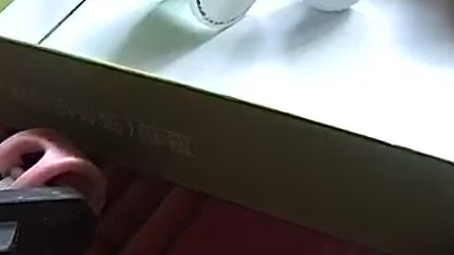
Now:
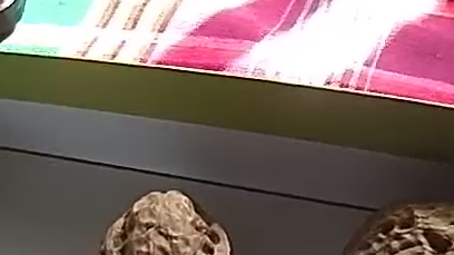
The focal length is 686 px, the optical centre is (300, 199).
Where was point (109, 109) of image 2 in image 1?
out of view
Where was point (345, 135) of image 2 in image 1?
out of view
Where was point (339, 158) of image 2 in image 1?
out of view
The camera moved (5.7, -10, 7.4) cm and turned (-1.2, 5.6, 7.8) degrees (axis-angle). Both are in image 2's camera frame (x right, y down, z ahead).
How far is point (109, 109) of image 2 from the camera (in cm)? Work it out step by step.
Same point in image 1: out of view, so can't triangulate
Depth by eye ≈ 14.7 cm
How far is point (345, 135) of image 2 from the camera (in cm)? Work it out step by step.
Same point in image 1: out of view, so can't triangulate
Depth by eye ≈ 13.6 cm
